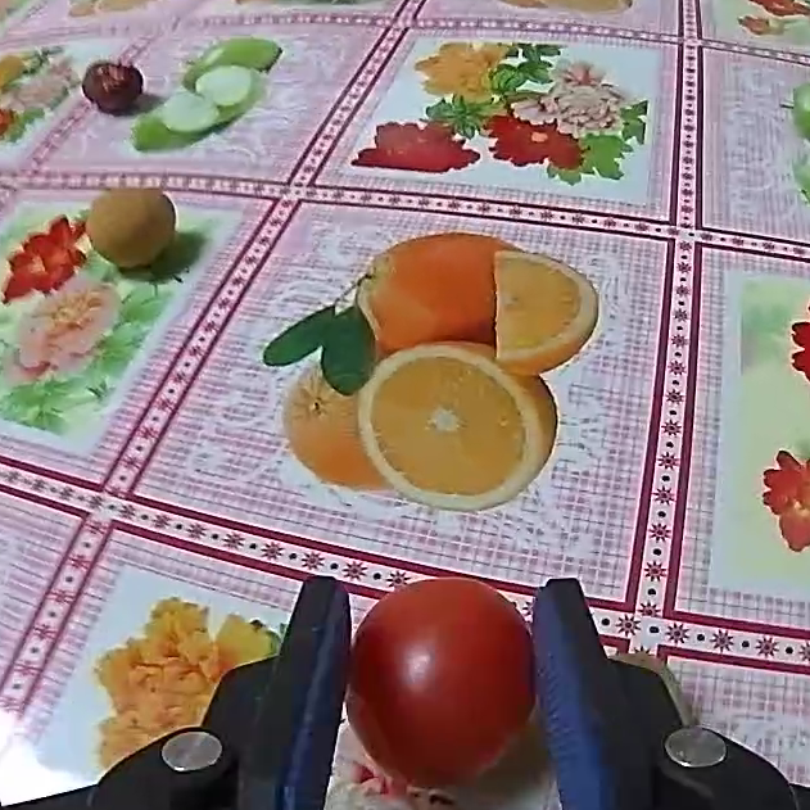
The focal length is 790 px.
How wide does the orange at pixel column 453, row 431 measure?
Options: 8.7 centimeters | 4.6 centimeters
4.6 centimeters
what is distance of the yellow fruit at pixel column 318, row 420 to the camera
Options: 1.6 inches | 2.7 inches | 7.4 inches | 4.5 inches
7.4 inches
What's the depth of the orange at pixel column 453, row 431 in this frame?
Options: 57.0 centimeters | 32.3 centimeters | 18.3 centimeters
18.3 centimeters
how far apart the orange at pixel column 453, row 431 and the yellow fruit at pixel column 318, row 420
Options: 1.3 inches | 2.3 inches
1.3 inches
